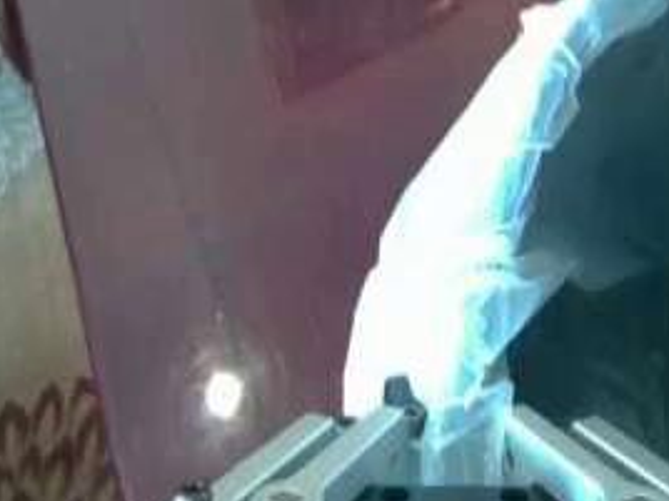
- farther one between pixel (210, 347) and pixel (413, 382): pixel (210, 347)
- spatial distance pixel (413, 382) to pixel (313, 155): 56.7 cm
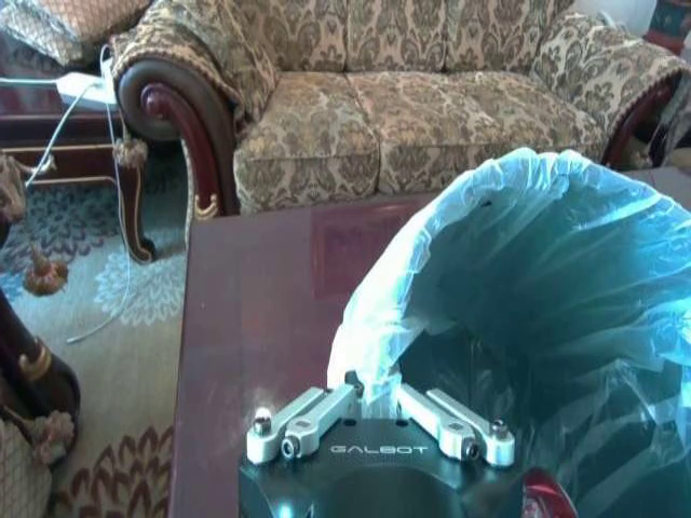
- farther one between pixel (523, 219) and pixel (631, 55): pixel (631, 55)
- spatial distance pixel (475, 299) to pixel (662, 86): 185.9 cm
